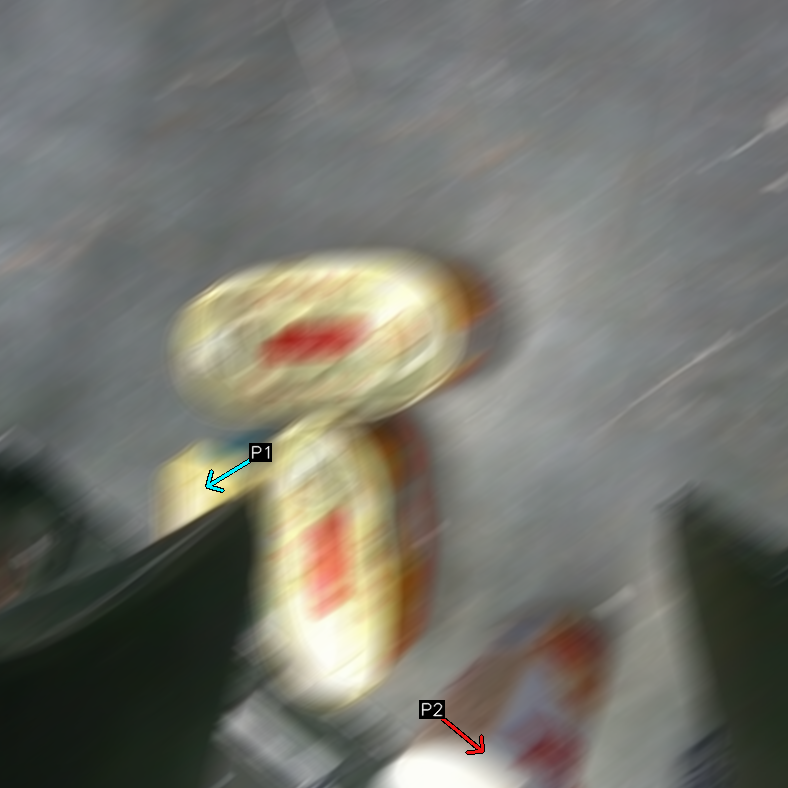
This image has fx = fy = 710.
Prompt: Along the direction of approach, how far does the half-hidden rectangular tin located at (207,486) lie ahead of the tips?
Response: The along-axis distance from the fingertips to the half-hidden rectangular tin located at (207,486) works out to 12.3cm.

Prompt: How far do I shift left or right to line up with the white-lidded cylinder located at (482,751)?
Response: Measured left/right from the fingertips, the white-lidded cylinder located at (482,751) sits 0.5cm right.

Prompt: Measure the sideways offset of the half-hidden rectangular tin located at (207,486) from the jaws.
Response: The arm's lateral step to align the jaws with the half-hidden rectangular tin located at (207,486) is 13.0cm left.

